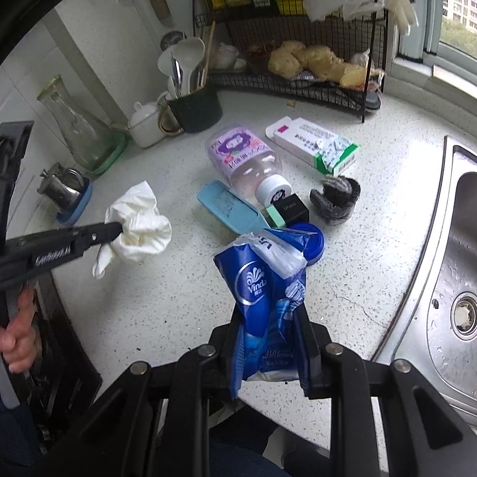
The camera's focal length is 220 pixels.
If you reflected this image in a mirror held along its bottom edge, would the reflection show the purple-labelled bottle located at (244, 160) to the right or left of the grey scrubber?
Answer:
left
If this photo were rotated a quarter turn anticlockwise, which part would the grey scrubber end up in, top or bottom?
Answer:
top
